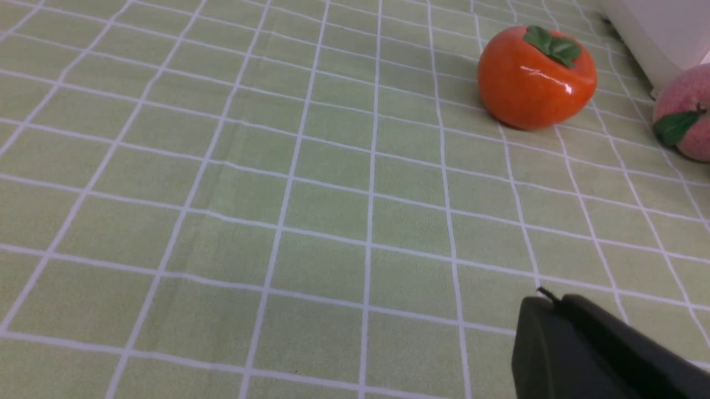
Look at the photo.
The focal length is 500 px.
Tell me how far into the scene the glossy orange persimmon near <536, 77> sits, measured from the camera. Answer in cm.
The depth is 33.4cm.
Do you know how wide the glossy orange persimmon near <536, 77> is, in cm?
Around 8.1cm across.
